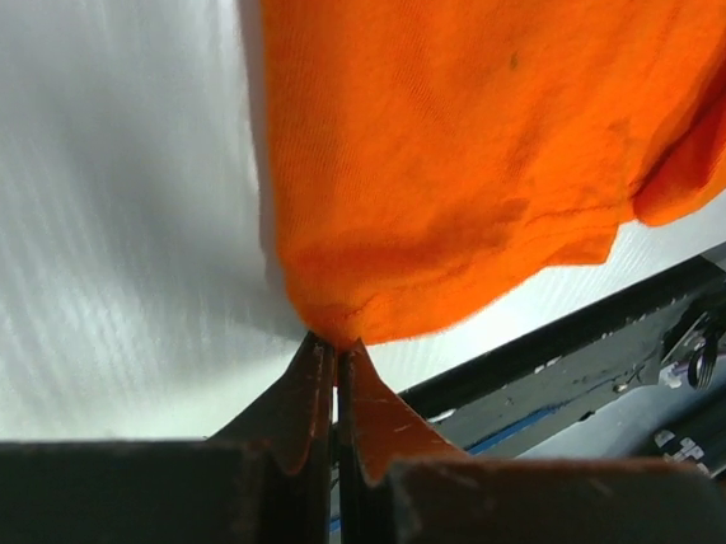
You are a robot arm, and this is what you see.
Prompt: Measure the straight-line distance from the spot at pixel (627, 501) to the spot at pixel (622, 76). I need it in centimetres.
Response: 12.7 centimetres

Prompt: Tell me how far into the scene the spot at pixel (693, 170) sits, measured from the camera. I need it in centimetres.
Response: 17.2 centimetres

Prompt: Which is closer: the spot at pixel (139, 28), the spot at pixel (627, 501)?
Response: the spot at pixel (627, 501)

Prompt: Could you figure out which of the spot at pixel (529, 303) and the spot at pixel (267, 470) is farther away?
Response: the spot at pixel (529, 303)

Prompt: Estimate the distance that separates the spot at pixel (443, 248) and the spot at pixel (693, 170). I need it in centimetres.
Response: 9.0 centimetres

Prompt: Camera distance of the spot at pixel (622, 76) (centimetres)?
Response: 13.4 centimetres

Prompt: Along the viewing direction, how far away is the spot at pixel (443, 248) (centimetres)?
Response: 14.1 centimetres

